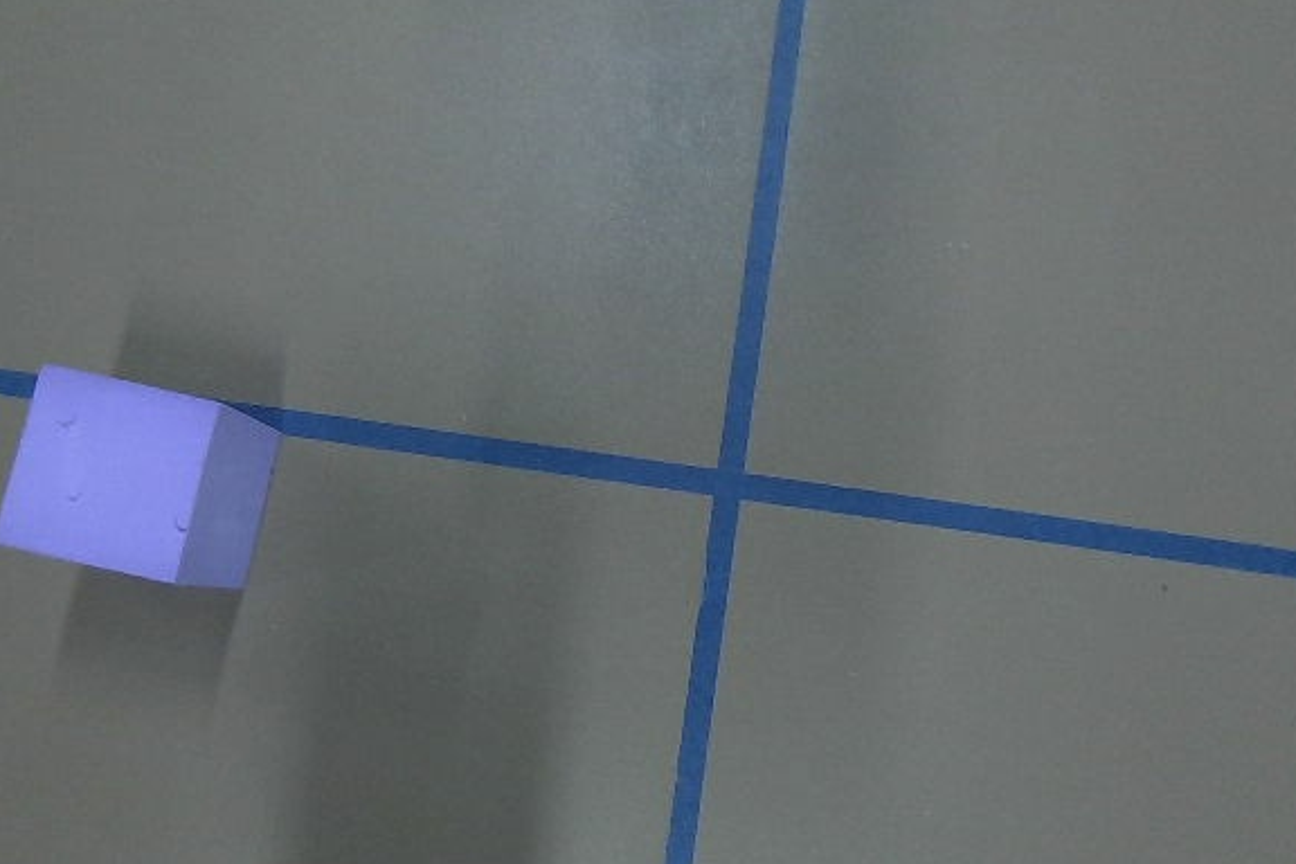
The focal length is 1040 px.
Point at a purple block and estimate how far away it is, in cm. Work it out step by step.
Pixel: (138, 480)
Edge pixels: (18, 452), (261, 508)
Size in the image = sqrt((261 - 18)^2 + (508 - 452)^2) = 249 px
Real size: about 8.1 cm
Depth = focal length * real size / size in the image = 1040 * 8.1 / 249 = 33.8 cm
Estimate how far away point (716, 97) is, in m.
0.410
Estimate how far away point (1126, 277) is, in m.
0.399
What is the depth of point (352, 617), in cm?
38.6
